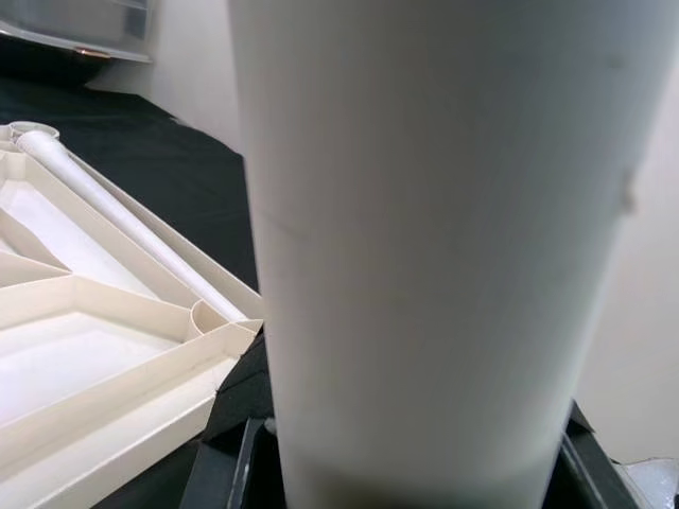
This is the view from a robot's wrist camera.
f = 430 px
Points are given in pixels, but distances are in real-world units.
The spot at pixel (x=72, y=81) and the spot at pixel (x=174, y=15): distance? about 0.249 m
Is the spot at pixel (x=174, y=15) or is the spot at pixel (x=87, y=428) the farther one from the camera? the spot at pixel (x=174, y=15)
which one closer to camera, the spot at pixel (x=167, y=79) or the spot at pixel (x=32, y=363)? the spot at pixel (x=32, y=363)
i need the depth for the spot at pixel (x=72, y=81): about 0.882 m
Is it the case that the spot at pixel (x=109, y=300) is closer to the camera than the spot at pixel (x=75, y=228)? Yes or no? yes
